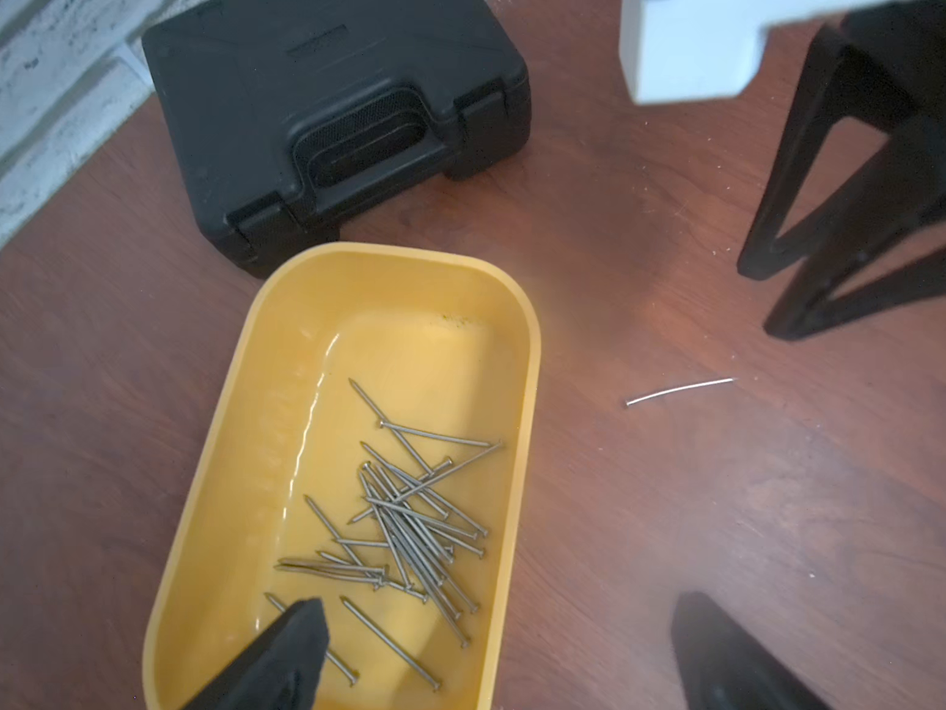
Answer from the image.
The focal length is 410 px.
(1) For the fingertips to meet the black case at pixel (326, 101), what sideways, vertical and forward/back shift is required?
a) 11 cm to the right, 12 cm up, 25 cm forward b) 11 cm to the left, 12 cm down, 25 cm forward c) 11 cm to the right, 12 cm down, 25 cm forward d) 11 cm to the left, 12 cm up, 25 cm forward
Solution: d) 11 cm to the left, 12 cm up, 25 cm forward
